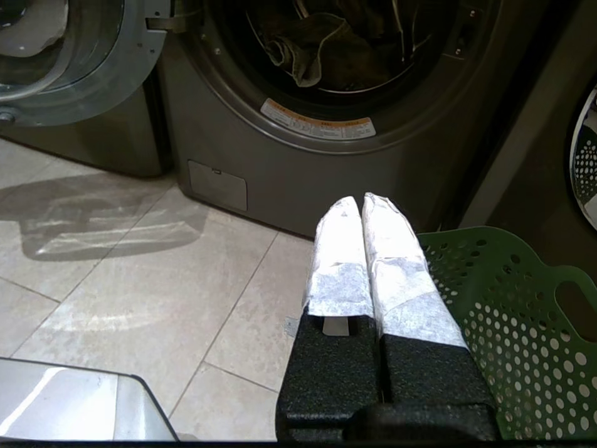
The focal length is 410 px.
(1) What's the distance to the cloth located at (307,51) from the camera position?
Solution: Around 32.4 in.
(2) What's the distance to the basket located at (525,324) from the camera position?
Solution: Around 27.7 in.
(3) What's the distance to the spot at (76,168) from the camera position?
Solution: Around 46.4 in.
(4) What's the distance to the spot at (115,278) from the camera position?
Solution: Around 37.3 in.
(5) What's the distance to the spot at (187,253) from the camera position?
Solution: Around 39.8 in.
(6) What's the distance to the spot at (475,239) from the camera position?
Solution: Around 28.6 in.
